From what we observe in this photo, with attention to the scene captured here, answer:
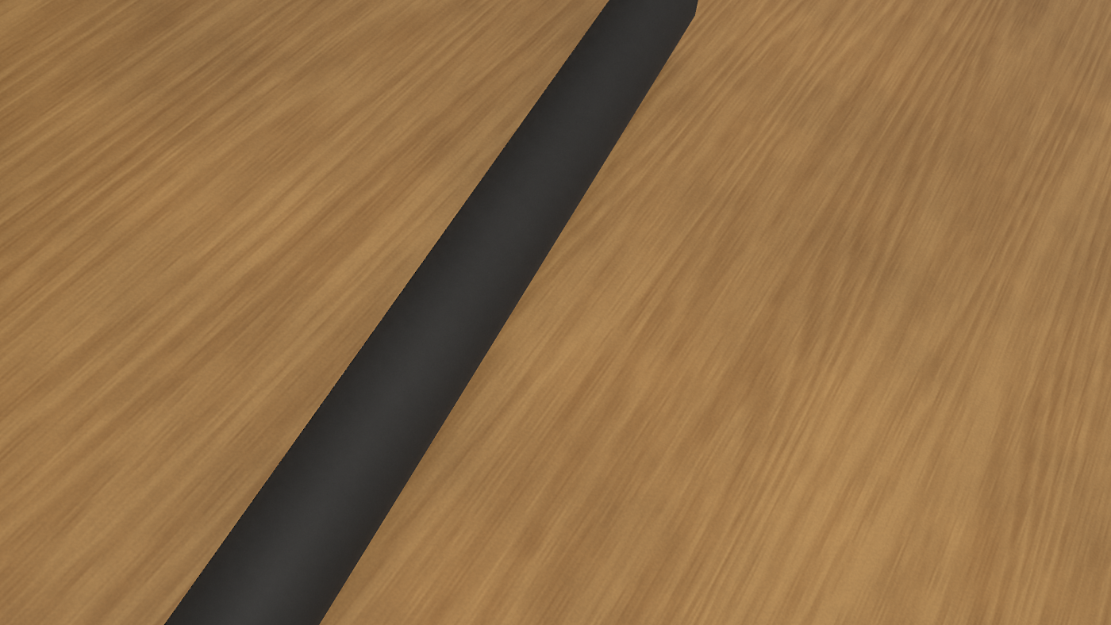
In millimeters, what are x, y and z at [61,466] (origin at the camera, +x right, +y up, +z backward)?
(-103, -32, -312)

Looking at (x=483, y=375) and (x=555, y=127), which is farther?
(x=555, y=127)

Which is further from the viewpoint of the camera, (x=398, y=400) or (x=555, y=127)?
(x=555, y=127)

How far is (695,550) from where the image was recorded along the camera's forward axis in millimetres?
353

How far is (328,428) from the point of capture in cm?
31.2

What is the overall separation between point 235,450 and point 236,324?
35mm

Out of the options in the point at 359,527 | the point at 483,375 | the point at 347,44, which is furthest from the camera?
the point at 347,44

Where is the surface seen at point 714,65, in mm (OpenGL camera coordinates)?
(51, 79, -480)

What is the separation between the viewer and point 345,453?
30.7 centimetres

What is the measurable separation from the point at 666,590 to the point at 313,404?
0.09 metres

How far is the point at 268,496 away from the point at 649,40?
19.8 cm

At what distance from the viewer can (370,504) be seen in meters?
0.31

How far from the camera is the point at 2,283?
0.34 metres

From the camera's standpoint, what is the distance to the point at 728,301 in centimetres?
41.2

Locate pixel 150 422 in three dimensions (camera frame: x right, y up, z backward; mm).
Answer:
(-88, -24, -326)

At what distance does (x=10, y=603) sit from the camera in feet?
0.95

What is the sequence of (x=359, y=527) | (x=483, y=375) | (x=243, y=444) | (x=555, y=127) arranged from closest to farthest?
(x=359, y=527) → (x=243, y=444) → (x=483, y=375) → (x=555, y=127)

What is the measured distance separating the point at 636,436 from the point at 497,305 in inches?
1.95

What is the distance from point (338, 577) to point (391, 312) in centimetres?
7.1

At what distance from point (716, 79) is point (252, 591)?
256 millimetres

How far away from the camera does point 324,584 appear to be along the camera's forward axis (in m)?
0.29

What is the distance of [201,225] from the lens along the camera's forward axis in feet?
1.20

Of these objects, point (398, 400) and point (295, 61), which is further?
point (295, 61)
